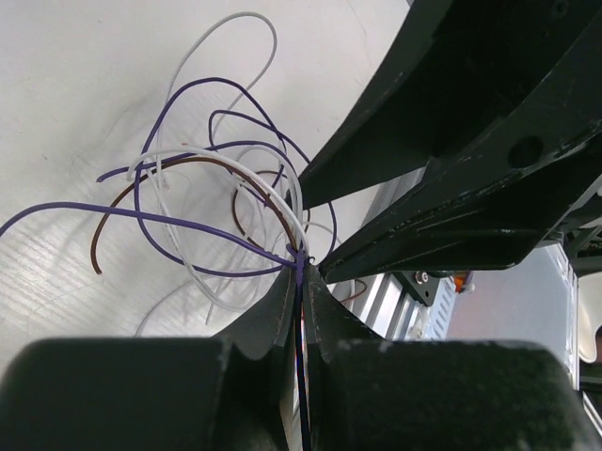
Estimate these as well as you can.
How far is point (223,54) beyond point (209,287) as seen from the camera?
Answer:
How much farther point (223,54) is than point (209,287) from the camera: 39 millimetres.
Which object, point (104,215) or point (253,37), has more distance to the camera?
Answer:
Ranking point (104,215) and point (253,37) by depth, the farther comes out as point (253,37).
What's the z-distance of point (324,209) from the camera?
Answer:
From where the picture was taken, point (324,209) is about 307 millimetres away.
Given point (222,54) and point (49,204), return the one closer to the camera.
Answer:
Depth-wise, of point (222,54) and point (49,204), the nearer is point (49,204).
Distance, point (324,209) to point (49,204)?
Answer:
Point (324,209) and point (49,204) sit about 194 millimetres from each other.
